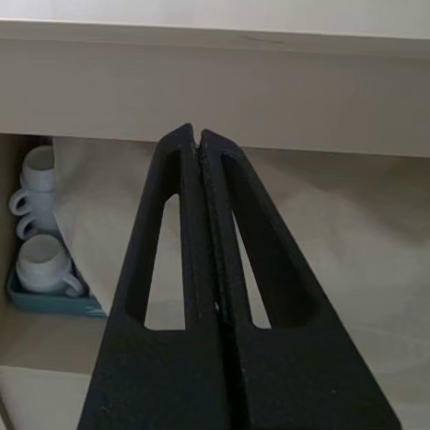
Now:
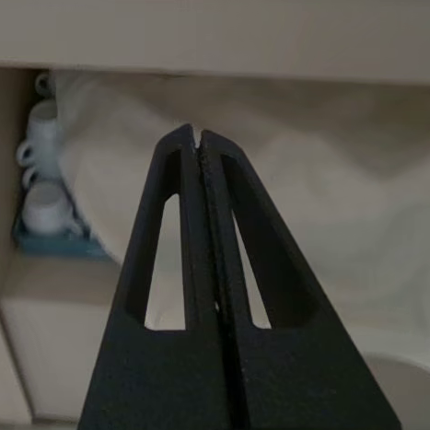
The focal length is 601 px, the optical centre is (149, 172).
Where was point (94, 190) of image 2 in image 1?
[94, 248]
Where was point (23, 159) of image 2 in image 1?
[17, 209]
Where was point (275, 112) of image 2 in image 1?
[295, 166]
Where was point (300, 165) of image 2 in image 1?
[323, 225]
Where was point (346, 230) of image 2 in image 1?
[373, 296]
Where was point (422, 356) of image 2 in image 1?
out of view
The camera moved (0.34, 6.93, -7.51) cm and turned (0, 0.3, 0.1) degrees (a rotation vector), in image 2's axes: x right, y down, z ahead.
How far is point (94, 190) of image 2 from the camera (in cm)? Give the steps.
In image 1: (94, 248)
Lens distortion: small
Corrected for the turn = (94, 248) rotated by (0, -0.3, -0.1) degrees = (91, 248)
Shift in y = 248 − 190 = 58 px
Pixels from centre = 248 − 172 = 76 px
Depth = (focal length × move down − pixels from centre × move ahead) ÷ shift = (601 × 6.93 − 76 × (-7.51)) ÷ 58 = (4164.93 − (-570.76)) ÷ 58 = 4735.69 ÷ 58 = 81.6 cm
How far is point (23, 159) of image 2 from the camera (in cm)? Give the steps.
In image 1: (17, 209)
Lens distortion: small
Corrected for the turn = (17, 209) rotated by (0, -0.3, -0.1) degrees = (14, 209)
Shift in y = 209 − 159 = 50 px
Pixels from centre = 209 − 172 = 37 px
Depth = (focal length × move down − pixels from centre × move ahead) ÷ shift = (601 × 6.93 − 37 × (-7.51)) ÷ 50 = (4164.93 − (-277.87)) ÷ 50 = 4442.8 ÷ 50 = 88.9 cm
